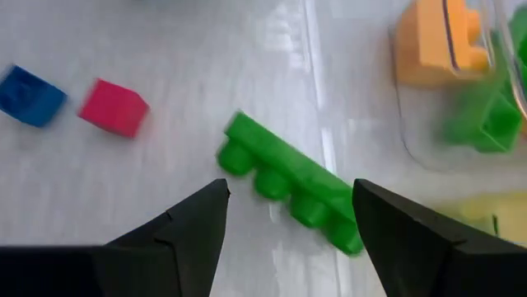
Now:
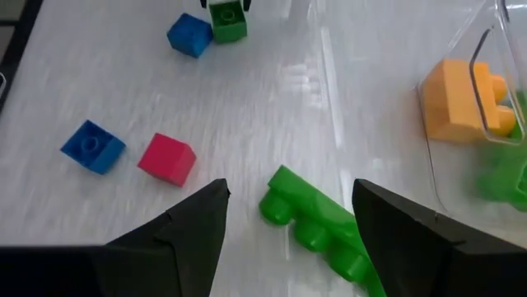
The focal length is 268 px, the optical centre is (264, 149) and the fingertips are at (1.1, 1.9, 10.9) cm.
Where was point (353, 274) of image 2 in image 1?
[314, 221]
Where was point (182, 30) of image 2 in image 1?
out of view
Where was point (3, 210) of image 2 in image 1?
out of view
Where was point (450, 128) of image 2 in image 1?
[419, 70]
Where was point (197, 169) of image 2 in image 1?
[150, 120]
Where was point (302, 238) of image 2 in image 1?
[263, 189]
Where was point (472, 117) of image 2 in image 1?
[442, 56]
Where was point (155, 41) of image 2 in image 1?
out of view
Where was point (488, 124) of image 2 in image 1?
[457, 62]
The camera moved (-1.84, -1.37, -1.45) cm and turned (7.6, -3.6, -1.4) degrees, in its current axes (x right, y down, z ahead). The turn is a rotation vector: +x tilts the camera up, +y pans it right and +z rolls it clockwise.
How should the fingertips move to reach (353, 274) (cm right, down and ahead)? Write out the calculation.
Match in image 1: (314, 221)
Lens distortion: small
Corrected for the turn = (314, 221) rotated by (-7.6, 3.6, 1.4) degrees = (332, 264)
Parallax in x = 332 - 353 = -21 px
Pixels from centre = 332 - 264 = 68 px
Depth = (focal length × move right - pixels from centre × move ahead) / parallax = (268 × (-1.84) - 68 × (-1.45)) / (-21) = (-493.12 - (-98.6)) / (-21) = -394.52 / (-21) = 18.8 cm
Right of the camera = (x - centre x) × depth / focal length = (353 - 264) × 18.8 / 268 = 6.2 cm
Down from the camera = (y - centre y) × depth / focal length = (274 - 149) × 18.8 / 268 = 8.8 cm
From the fingertips = (right, down, depth) - fingertips = (6.2, 8.8, 18.8) - (1.1, 1.9, 10.9) = (5.1, 6.9, 7.9) cm
If I closed now, would that point be between the fingertips? no
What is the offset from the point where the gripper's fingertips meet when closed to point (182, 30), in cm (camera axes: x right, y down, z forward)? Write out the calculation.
Match in image 1: out of view, so can't triangulate
Estimated depth ≈ 25.6 cm
Right of the camera = (x - centre x) × depth / focal length = (182 - 264) × 25.6 / 268 = -7.8 cm
Down from the camera = (y - centre y) × depth / focal length = (30 - 149) × 25.6 / 268 = -11.4 cm
From the fingertips = (right, down, depth) - fingertips = (-7.8, -11.4, 25.6) - (1.1, 1.9, 10.9) = (-8.9, -13.3, 14.7) cm
If I closed now, would that point be between the fingertips? no
